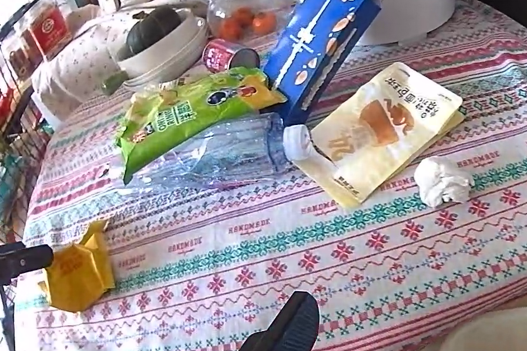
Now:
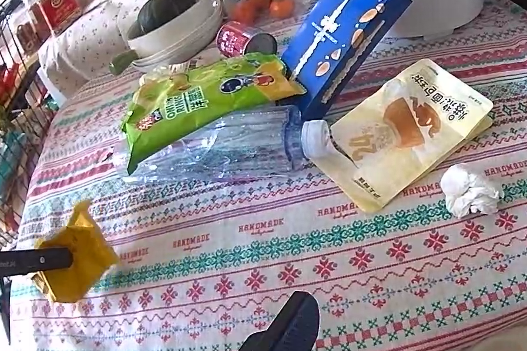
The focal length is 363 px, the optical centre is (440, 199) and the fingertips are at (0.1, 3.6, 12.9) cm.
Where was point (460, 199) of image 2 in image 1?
[432, 190]
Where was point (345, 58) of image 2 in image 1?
[321, 66]
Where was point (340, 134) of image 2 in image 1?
[320, 137]
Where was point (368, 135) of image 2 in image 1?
[346, 137]
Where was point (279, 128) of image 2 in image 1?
[263, 134]
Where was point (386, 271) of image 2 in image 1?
[366, 261]
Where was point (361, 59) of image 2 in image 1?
[336, 66]
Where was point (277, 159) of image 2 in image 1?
[262, 164]
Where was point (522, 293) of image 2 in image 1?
[496, 274]
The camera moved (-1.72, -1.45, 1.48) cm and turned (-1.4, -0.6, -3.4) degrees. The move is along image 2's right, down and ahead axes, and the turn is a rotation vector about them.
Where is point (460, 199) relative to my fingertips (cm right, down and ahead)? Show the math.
In image 1: (432, 190)
Lens distortion: small
With the camera's turn undone = (432, 190) rotated by (1.4, 0.6, 3.4) degrees = (437, 181)
Shift in x = 437 - 460 = -23 px
Pixels from centre = 437 - 440 = -3 px
Depth = (focal length · move right - pixels from centre · move ahead) / shift = (363 · (-1.72) - (-3) · 1.48) / (-23) = (-624.36 - (-4.44)) / (-23) = -619.92 / (-23) = 27.0 cm
Right of the camera = (x - centre x) · depth / focal length = (460 - 440) · 27.0 / 363 = 1.5 cm
Down from the camera = (y - centre y) · depth / focal length = (199 - 199) · 27.0 / 363 = 0.0 cm
Offset = (right, down, depth) - fingertips = (1.5, 0.0, 27.0) - (0.1, 3.6, 12.9) = (1.4, -3.6, 14.1) cm
Would closing now pinch that exact spot? no
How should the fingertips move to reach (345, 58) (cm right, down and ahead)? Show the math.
In image 1: (321, 66)
Lens distortion: too large to triangulate
Depth by eye ≈ 29.7 cm
Right of the camera ≈ -8.5 cm
Down from the camera ≈ -12.6 cm
Offset = (right, down, depth) - fingertips = (-8.5, -12.6, 29.7) - (0.1, 3.6, 12.9) = (-8.6, -16.2, 16.8) cm
Would closing now pinch that exact spot? no
